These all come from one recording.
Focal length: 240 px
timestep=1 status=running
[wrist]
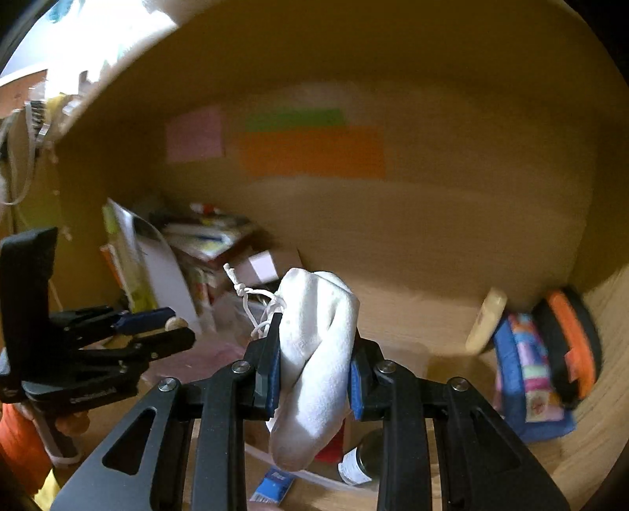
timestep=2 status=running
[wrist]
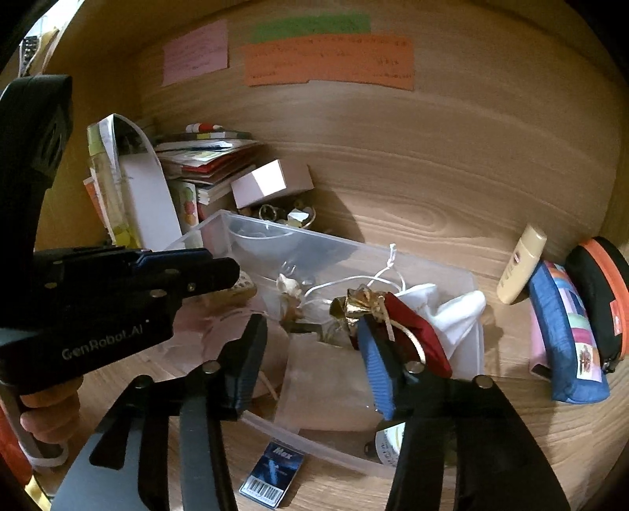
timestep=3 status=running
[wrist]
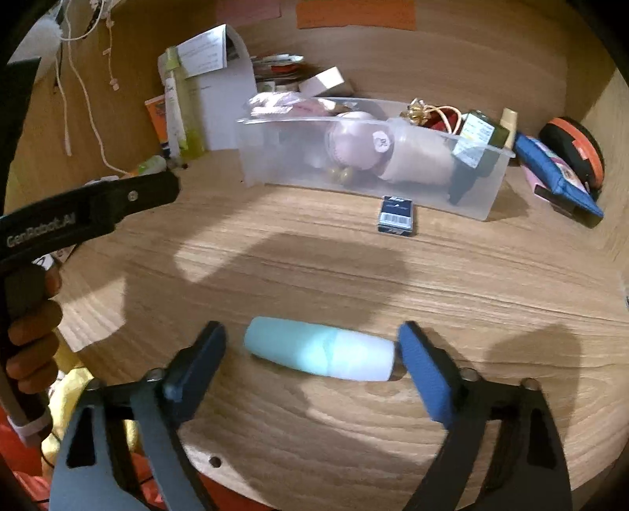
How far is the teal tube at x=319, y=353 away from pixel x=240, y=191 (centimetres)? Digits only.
20.4

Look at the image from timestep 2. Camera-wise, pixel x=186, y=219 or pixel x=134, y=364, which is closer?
pixel x=134, y=364

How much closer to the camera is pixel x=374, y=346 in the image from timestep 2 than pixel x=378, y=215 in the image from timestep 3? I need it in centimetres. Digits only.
10.5

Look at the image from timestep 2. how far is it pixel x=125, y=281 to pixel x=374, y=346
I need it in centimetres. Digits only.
10.6

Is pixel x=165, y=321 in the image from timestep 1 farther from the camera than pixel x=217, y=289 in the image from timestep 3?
Yes.

